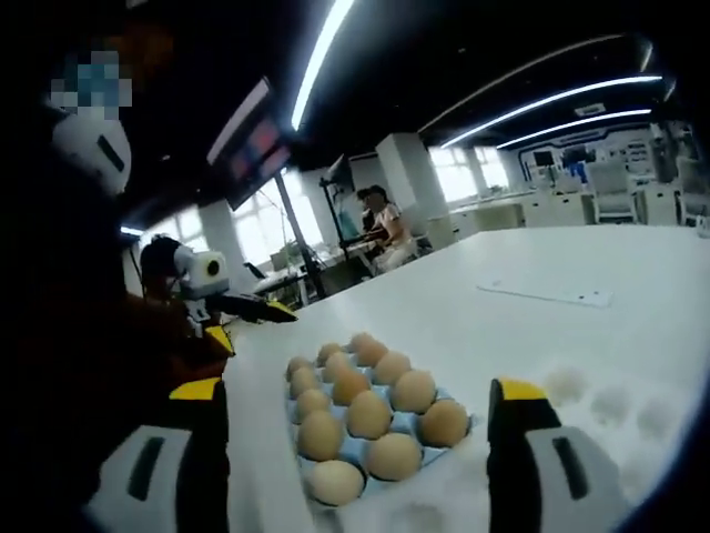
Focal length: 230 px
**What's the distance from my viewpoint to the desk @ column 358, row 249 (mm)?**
about 2232 millimetres

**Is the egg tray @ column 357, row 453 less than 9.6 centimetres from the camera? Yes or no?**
no

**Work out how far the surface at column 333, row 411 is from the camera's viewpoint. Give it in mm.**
about 197 millimetres

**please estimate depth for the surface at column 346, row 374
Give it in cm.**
about 23.8 centimetres

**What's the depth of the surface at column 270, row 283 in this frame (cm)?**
about 82.4 centimetres

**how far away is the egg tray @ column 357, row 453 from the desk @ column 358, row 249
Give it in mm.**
about 2123 millimetres

